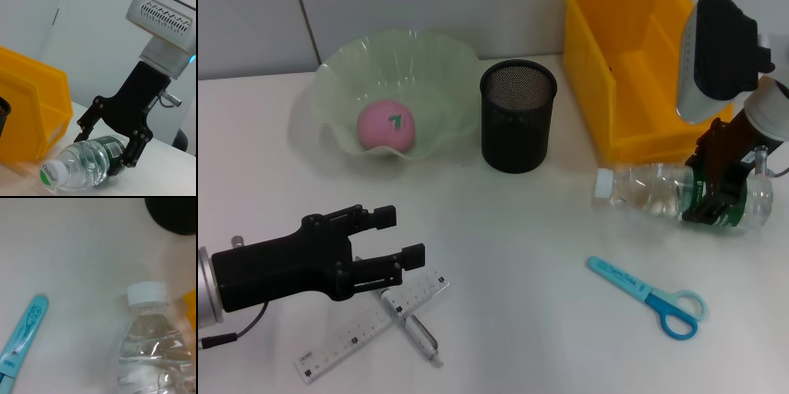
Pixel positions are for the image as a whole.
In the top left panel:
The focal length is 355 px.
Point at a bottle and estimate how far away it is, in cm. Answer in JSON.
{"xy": [88, 162], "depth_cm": 45.6}
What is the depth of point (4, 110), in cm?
37.8
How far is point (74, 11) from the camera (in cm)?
89.2
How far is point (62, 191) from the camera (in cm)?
45.6
